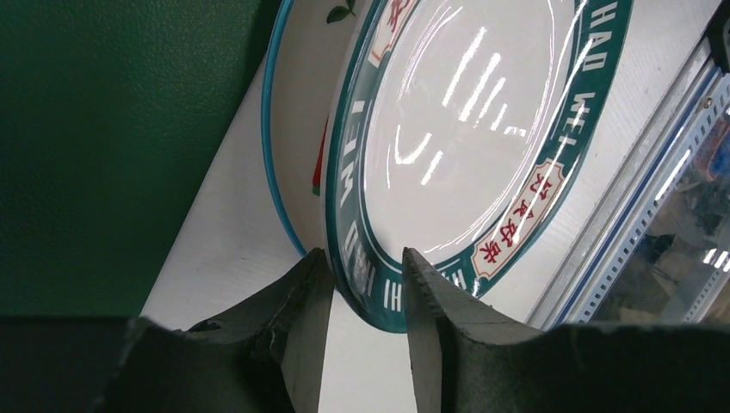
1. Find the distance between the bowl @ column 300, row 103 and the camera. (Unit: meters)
About 0.146 meters.
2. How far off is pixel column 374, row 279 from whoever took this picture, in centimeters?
About 14.6 centimeters.
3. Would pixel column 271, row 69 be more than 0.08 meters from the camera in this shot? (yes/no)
Yes.
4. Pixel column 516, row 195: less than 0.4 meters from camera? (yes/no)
Yes.
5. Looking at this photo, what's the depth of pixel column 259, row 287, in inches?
About 6.9 inches.
